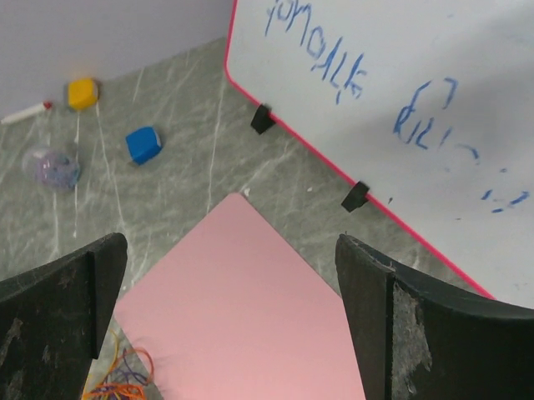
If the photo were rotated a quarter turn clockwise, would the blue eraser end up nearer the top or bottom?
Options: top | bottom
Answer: top
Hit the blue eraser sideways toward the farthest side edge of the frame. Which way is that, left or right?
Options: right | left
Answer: right
